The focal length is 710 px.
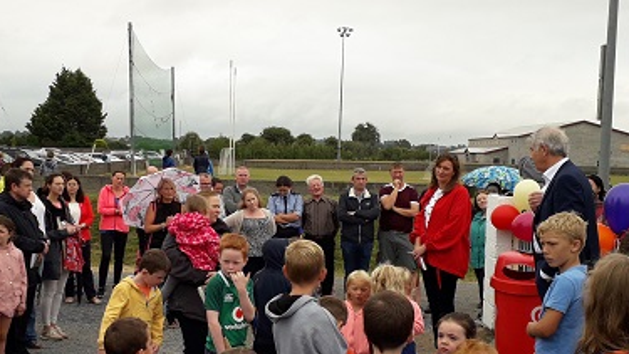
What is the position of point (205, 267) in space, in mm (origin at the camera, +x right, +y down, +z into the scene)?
(-817, 679, 5238)

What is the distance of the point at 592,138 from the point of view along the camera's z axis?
65865mm

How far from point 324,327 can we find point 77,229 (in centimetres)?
517

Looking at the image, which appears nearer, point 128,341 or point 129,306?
point 128,341

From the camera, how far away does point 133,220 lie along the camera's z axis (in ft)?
28.6

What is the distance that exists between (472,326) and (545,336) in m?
0.43

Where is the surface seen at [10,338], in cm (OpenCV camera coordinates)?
(-281, 149, 628)

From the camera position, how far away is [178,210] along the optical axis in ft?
28.9

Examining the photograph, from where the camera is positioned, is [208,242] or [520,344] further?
[520,344]

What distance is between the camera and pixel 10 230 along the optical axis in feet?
19.1

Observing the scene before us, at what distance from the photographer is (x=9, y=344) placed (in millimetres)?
6267

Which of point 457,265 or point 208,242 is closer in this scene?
point 208,242

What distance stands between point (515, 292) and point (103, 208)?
18.6 ft

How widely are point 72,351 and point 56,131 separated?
2599 inches

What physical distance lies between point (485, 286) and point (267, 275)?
416 cm

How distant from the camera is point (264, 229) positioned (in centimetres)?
802

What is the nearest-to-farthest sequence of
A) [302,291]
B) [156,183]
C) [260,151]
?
[302,291], [156,183], [260,151]

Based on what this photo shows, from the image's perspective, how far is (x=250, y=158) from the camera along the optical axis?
5280 cm

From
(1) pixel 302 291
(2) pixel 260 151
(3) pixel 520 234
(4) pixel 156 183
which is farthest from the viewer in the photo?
(2) pixel 260 151

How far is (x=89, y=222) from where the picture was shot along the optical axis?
8681 millimetres

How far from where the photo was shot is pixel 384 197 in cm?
928

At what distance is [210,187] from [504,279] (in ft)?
15.3

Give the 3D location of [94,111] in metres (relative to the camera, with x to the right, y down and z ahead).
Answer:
(-21.89, -6.55, 69.34)
